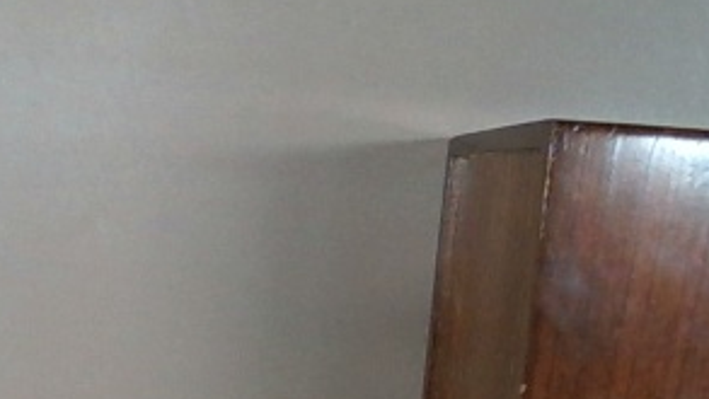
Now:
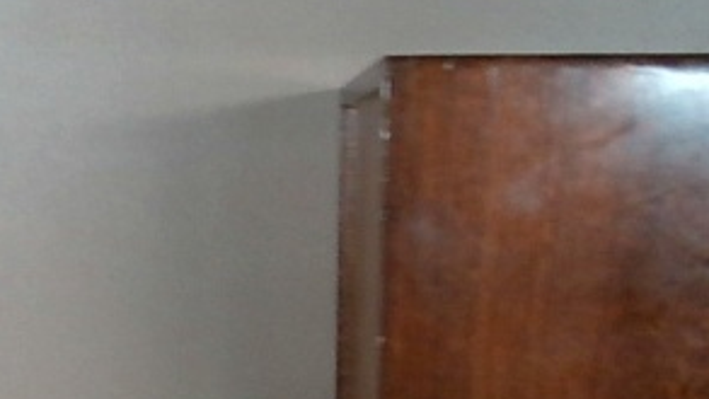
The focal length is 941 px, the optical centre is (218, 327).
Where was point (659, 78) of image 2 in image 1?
out of view
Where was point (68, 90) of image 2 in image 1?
[185, 119]
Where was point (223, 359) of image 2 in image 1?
[312, 390]
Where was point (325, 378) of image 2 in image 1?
out of view
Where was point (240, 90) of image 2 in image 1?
[352, 132]
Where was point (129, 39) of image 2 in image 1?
[248, 75]
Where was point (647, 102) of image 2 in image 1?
out of view
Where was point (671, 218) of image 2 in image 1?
out of view
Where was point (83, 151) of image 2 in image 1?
[194, 178]
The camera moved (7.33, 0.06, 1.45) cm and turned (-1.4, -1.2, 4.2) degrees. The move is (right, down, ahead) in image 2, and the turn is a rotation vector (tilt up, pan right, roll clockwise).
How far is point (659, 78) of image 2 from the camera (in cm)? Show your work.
Same point in image 1: out of view, so can't triangulate
Depth ≈ 36.0 cm
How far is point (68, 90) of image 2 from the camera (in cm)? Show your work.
Same point in image 1: (185, 119)
Lens distortion: small
Corrected for the turn = (185, 119) rotated by (1.4, 1.2, -4.2) degrees = (189, 97)
Disparity in x = 189 - 68 = 121 px
Pixels from centre = 189 - 218 = -29 px
Depth = (focal length · move right - pixels from centre · move ahead) / disparity = (941 · 7.33 - (-29) · 1.45) / 121 = (6897.53 - (-42.05)) / 121 = 6939.58 / 121 = 57.4 cm
